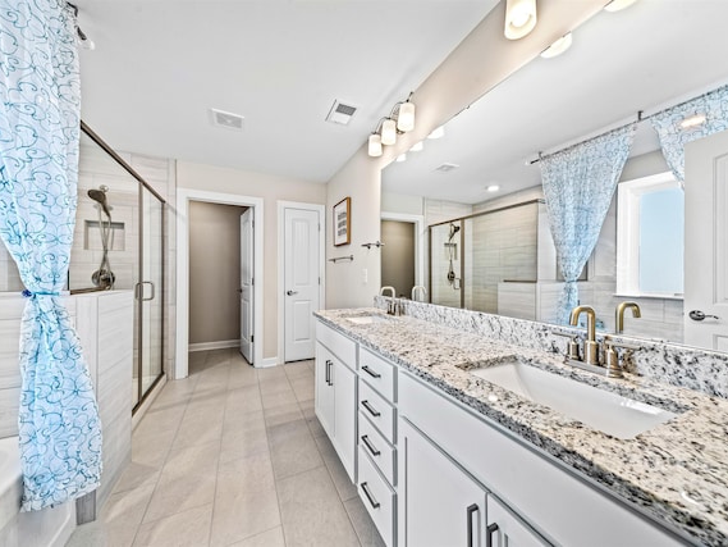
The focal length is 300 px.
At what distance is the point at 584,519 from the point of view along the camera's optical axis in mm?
484

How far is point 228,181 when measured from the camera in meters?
3.38

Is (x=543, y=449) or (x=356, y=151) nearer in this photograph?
(x=543, y=449)

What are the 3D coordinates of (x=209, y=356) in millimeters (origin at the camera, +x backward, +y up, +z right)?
(-4030, -1096, -2019)

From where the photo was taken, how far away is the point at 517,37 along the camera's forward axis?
4.06 feet

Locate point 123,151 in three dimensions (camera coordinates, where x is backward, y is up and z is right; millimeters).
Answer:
(-2970, 1165, -2288)

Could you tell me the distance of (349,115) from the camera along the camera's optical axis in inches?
89.0

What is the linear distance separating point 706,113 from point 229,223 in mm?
4789

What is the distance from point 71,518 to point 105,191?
6.51 feet

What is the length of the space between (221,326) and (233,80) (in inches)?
139

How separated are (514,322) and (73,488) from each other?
73.5 inches

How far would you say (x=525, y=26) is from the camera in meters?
1.19

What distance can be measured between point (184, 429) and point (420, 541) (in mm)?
1916

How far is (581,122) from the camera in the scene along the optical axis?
1.05 meters

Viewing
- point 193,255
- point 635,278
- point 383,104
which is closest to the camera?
point 635,278

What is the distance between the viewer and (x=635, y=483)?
1.36 feet

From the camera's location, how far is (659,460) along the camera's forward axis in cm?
47

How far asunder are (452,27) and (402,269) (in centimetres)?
141

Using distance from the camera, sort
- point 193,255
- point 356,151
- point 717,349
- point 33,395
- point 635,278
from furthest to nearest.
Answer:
point 193,255
point 356,151
point 33,395
point 635,278
point 717,349

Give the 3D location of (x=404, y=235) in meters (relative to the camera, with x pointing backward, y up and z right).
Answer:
(-2.14, 0.28, 0.31)

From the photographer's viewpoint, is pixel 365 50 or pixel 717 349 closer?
pixel 717 349

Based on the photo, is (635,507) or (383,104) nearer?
(635,507)

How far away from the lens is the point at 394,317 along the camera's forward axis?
2060mm
